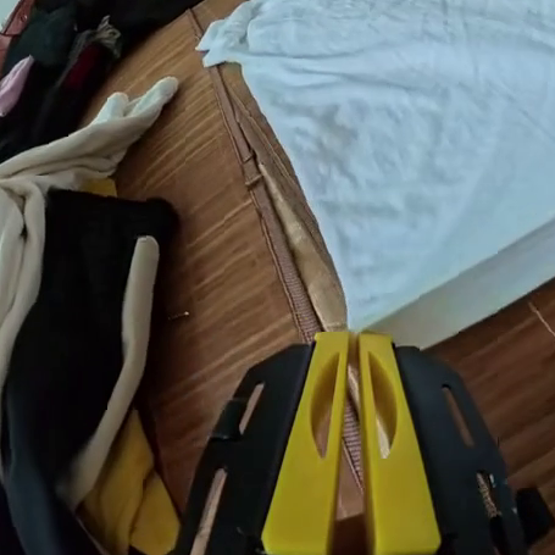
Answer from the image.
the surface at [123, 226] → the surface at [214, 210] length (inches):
3.4
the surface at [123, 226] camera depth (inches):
12.3
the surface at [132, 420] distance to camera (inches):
9.4
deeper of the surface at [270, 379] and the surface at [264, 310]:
surface at [264, 310]
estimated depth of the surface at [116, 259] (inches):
11.3
